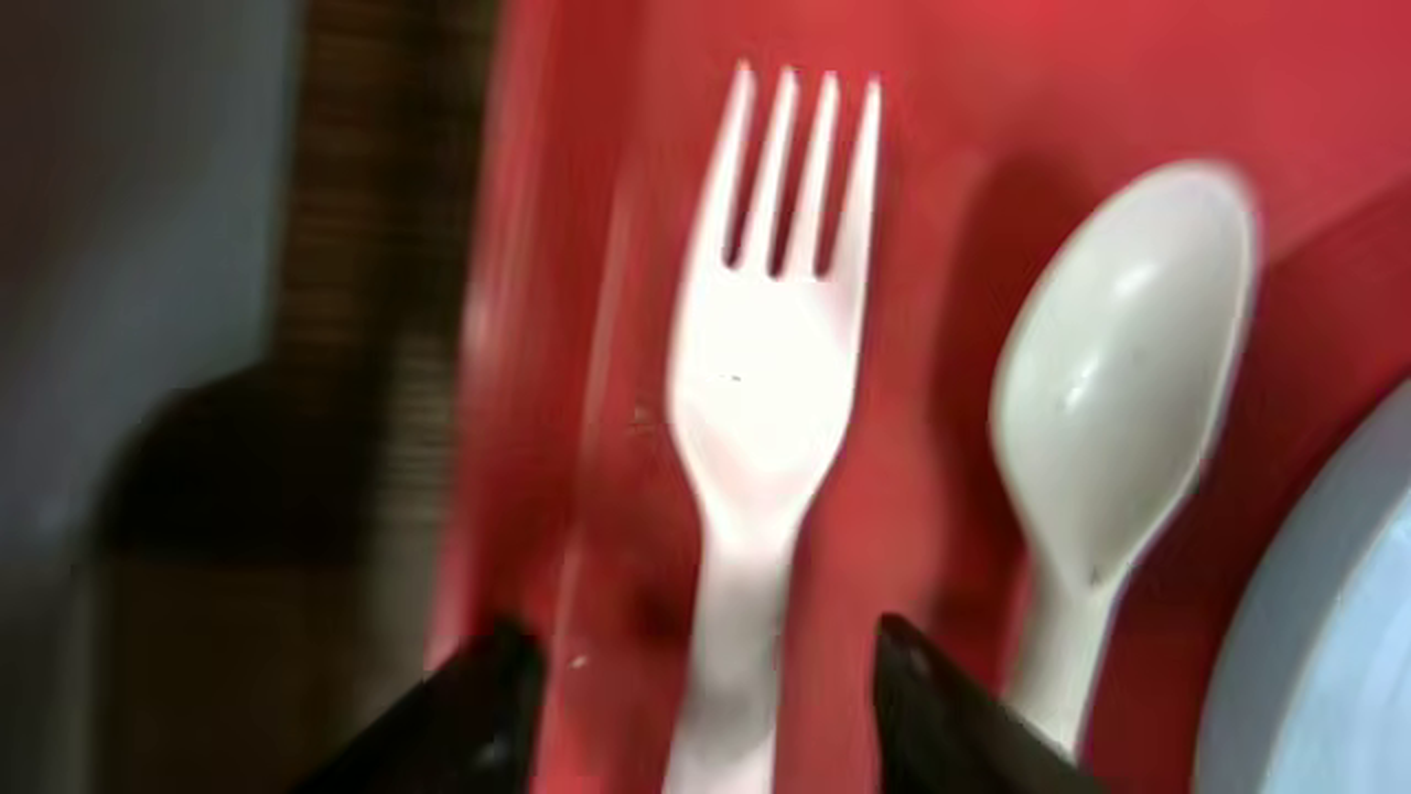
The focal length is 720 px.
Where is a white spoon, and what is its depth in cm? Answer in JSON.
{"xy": [1125, 342], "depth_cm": 9.4}
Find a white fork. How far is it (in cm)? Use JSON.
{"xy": [766, 334], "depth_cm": 9.8}
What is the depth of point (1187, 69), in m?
0.100
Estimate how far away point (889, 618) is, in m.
0.094
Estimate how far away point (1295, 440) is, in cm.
10.9
